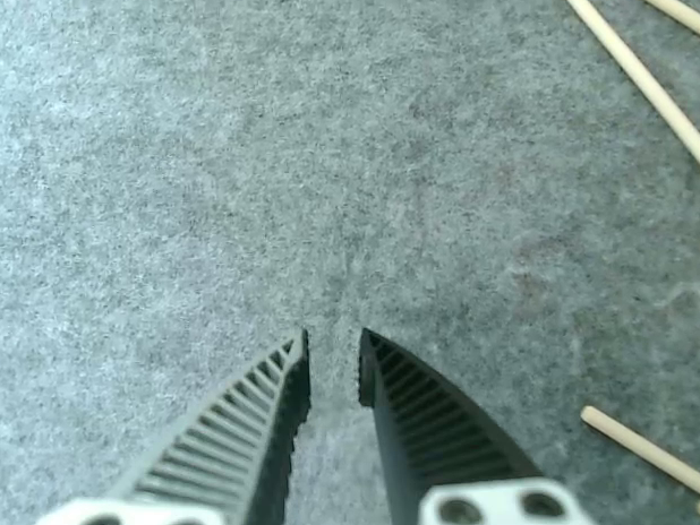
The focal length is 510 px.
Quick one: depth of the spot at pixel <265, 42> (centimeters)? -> Maybe 22.4 cm.
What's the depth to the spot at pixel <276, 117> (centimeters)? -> It's roughly 21.3 cm from the lens.
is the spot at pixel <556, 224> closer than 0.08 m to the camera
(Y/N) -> N
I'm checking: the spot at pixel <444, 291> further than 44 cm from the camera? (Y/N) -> N
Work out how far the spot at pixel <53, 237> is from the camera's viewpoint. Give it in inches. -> I'd estimate 8.4 in.
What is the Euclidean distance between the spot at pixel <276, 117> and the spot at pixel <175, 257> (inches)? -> My estimate is 2.8 in.
